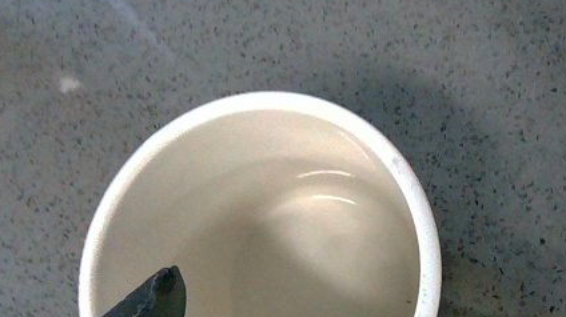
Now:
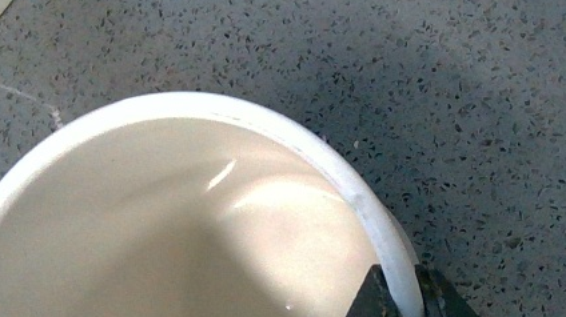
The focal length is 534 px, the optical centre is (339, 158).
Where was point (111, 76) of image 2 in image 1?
[3, 75]
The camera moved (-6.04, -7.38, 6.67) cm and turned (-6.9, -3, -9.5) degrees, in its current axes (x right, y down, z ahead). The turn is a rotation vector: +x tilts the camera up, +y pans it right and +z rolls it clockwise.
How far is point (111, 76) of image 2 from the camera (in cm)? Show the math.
In image 1: (3, 75)
Lens distortion: small
With the camera's turn undone = (3, 75) rotated by (6.9, 3, 9.5) degrees = (54, -41)
Shift in y = -41 - 76 = -117 px
Pixels from centre = -41 - 158 = -199 px
Depth = (focal length * move down - pixels from centre * move ahead) / shift = (534 * (-7.38) - (-199) * 6.67) / (-117) = (-3940.92 - (-1327.33)) / (-117) = -2613.59 / (-117) = 22.3 cm
